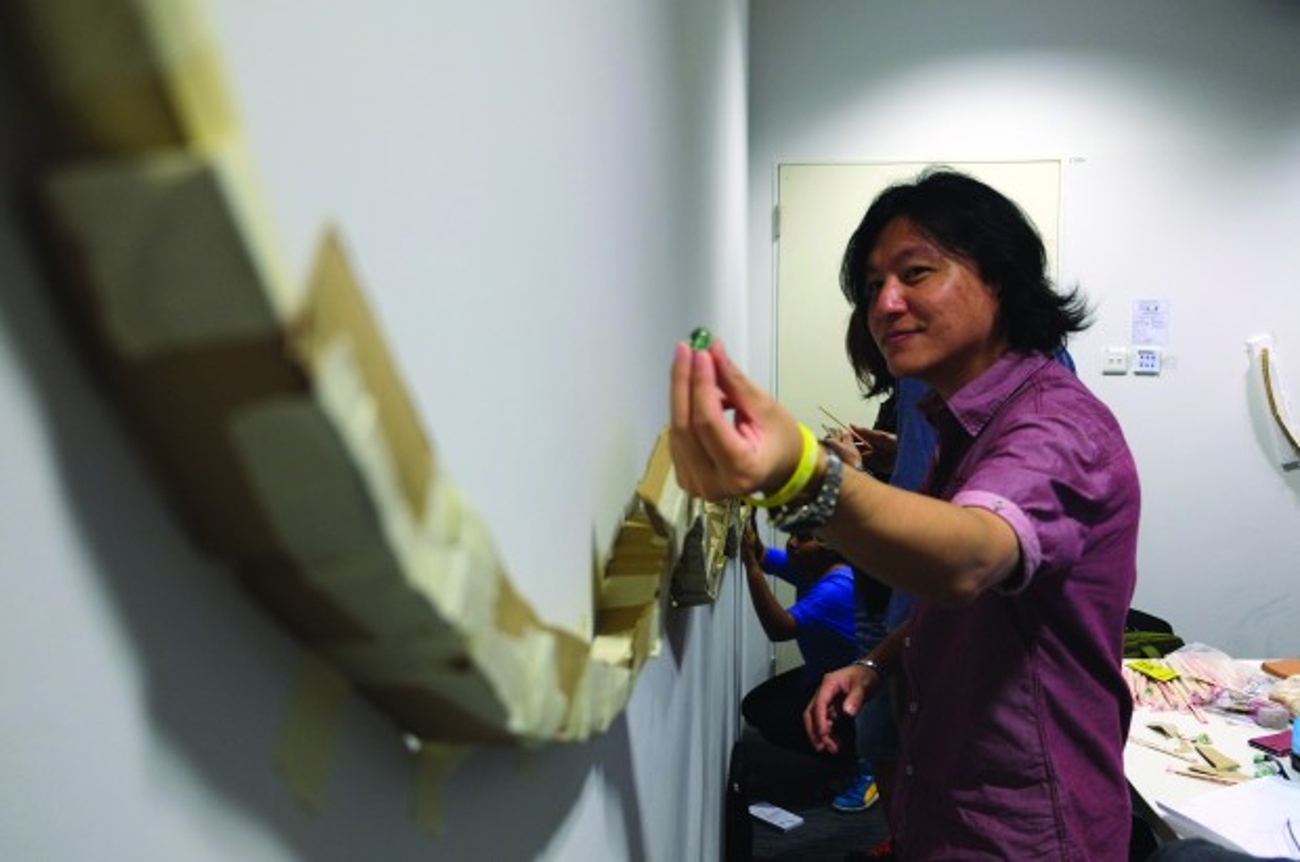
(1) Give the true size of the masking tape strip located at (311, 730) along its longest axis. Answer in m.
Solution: The length of the masking tape strip located at (311, 730) is about 0.08 m.
